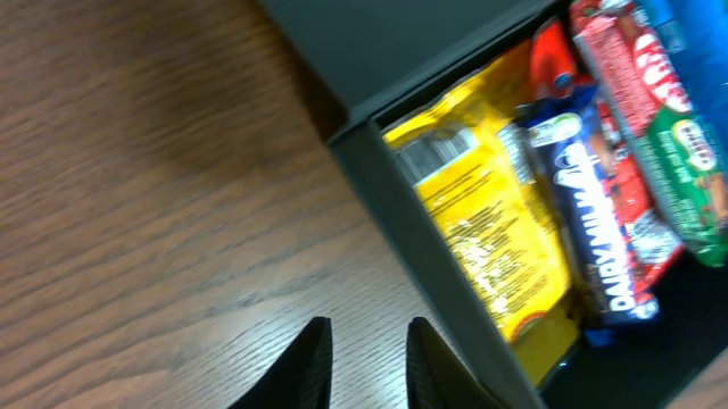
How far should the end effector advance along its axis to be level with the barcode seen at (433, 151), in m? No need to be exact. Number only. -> 0.09
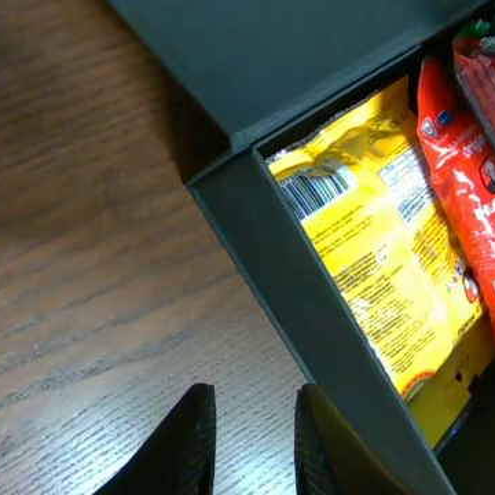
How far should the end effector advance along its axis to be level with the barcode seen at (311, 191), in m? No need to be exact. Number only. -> 0.11
